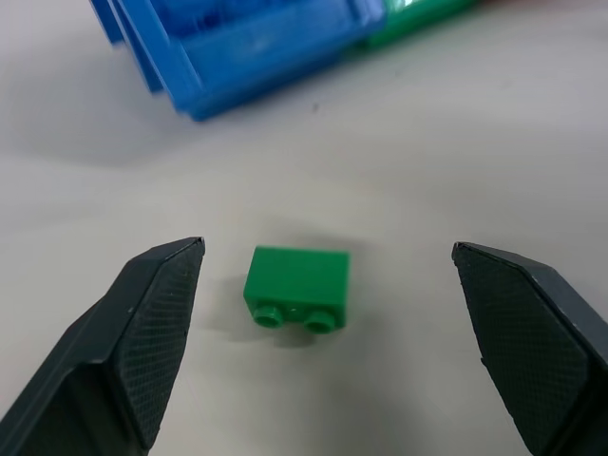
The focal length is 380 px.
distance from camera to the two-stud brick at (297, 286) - 4 inches
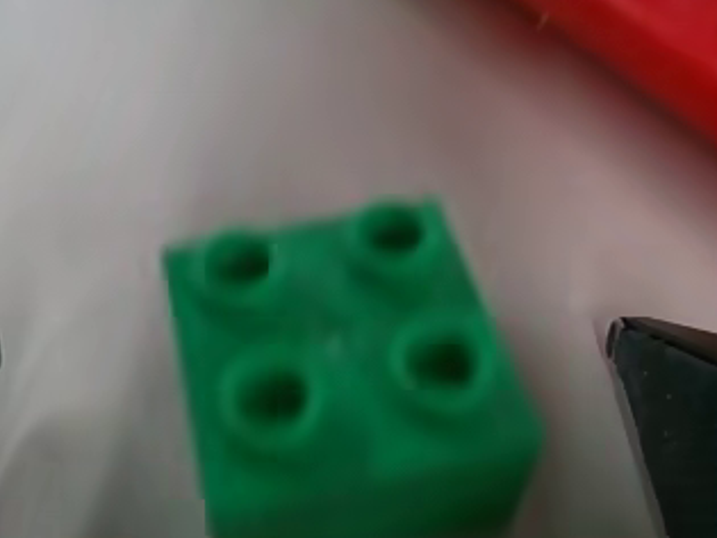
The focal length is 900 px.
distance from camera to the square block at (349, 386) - 3 inches
